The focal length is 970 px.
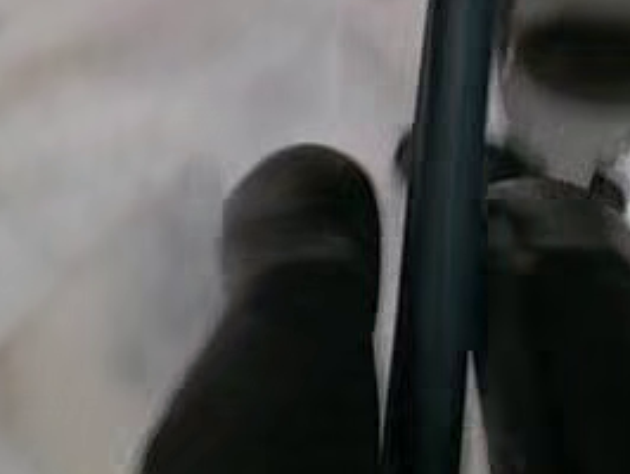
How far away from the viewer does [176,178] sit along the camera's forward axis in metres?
0.780

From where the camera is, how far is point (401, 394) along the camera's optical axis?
0.083m

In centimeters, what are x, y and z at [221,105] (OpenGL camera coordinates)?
(-7.7, 10.9, -79.3)

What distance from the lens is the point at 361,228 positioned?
3.61 inches

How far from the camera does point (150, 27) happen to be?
2.647 feet

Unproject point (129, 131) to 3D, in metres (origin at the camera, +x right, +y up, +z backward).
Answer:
(-0.152, 0.087, -0.785)

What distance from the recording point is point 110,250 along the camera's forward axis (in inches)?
30.20

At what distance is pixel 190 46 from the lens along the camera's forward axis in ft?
2.637

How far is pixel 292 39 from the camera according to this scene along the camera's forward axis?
0.809 meters

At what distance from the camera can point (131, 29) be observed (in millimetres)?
806

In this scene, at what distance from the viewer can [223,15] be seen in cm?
81.1

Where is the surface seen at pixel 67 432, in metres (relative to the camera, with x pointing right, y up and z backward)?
(-0.187, -0.147, -0.746)
